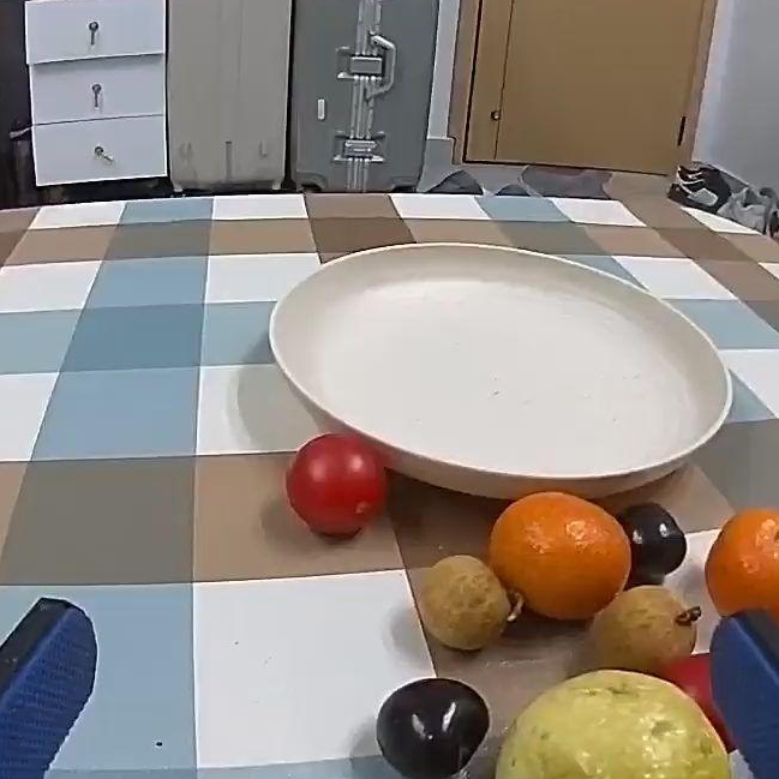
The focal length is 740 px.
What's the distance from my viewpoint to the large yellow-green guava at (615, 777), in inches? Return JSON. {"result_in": 5}
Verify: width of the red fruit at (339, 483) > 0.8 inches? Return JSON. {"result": true}
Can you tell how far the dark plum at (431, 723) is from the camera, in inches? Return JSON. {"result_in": 7}
